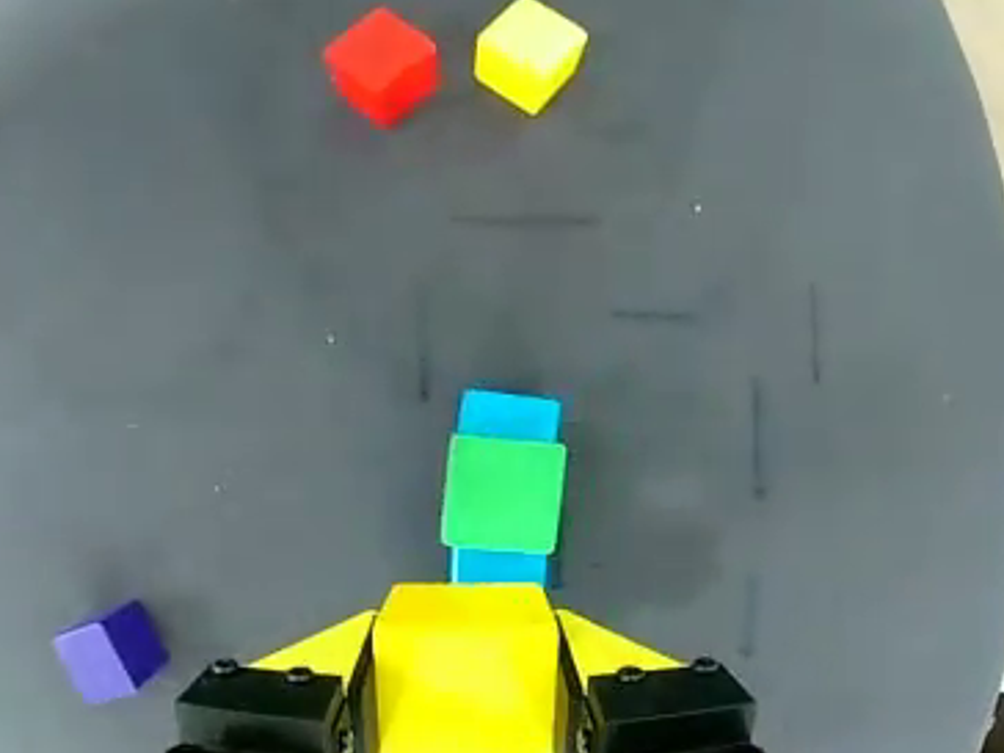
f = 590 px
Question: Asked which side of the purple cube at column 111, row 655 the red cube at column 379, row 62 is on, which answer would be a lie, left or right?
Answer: left

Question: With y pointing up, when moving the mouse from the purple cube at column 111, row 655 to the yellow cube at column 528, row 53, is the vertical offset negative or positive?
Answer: positive

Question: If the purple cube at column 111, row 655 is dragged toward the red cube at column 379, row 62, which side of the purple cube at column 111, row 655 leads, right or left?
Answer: right

